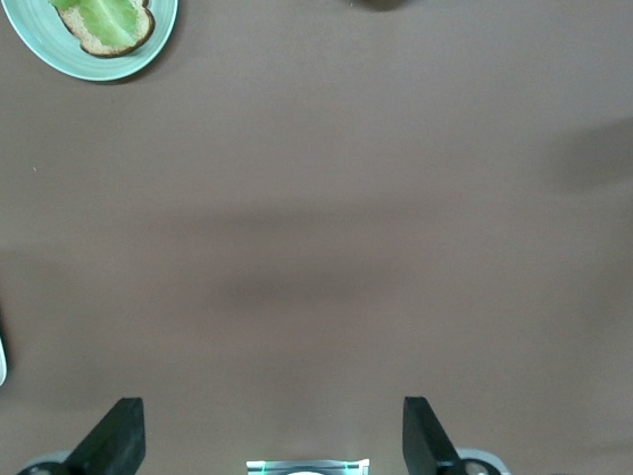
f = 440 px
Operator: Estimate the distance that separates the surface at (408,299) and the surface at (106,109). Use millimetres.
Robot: I get 468 millimetres.
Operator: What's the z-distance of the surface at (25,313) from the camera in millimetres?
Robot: That's 609 millimetres.
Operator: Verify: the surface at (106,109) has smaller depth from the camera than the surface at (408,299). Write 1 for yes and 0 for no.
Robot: 1
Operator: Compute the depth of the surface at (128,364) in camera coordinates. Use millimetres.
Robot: 637 millimetres.
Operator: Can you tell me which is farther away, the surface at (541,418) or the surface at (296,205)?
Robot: The surface at (541,418) sits farther back.
